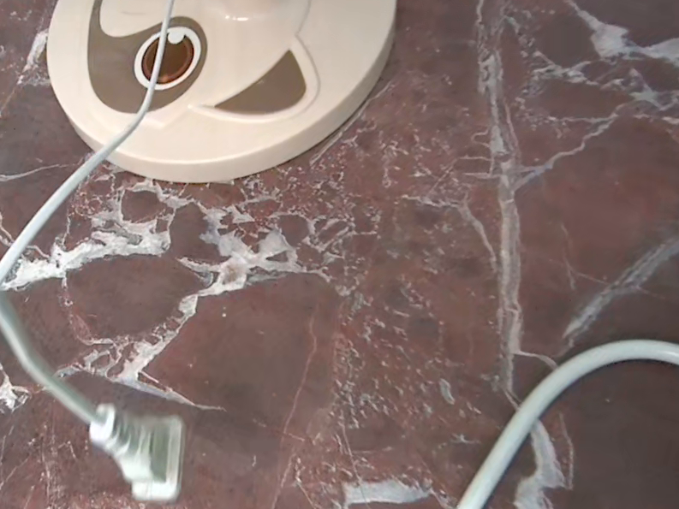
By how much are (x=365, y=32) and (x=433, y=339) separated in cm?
15.9

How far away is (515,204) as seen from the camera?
0.32 m

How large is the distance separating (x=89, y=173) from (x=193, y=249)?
8.3 cm

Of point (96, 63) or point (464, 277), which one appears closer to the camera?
point (464, 277)

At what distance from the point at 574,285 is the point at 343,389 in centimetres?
11.1

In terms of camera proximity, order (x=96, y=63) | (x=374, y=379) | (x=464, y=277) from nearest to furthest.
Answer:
(x=374, y=379) < (x=464, y=277) < (x=96, y=63)

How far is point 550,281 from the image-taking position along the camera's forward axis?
0.30 m

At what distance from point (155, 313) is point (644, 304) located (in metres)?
0.22

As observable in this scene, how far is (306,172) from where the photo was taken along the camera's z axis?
32.3 cm

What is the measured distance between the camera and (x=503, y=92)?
342 millimetres

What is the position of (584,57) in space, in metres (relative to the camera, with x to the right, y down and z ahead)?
(0.120, -0.097, 0.351)

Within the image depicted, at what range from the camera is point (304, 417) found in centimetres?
27.2

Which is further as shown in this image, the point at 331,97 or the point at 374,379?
the point at 331,97

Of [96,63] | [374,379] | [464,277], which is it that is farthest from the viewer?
[96,63]

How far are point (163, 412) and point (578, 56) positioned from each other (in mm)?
277

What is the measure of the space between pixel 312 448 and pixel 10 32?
33.6 centimetres

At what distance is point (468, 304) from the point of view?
0.30 metres

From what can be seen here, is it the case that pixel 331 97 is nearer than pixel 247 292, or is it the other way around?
pixel 247 292

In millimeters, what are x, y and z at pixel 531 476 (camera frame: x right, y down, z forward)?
(71, 82, 268)

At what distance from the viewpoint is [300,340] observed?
0.29m

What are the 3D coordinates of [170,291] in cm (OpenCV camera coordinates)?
(-8.9, 1.8, 29.4)

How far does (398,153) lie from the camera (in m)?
0.33

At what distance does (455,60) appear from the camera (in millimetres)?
352
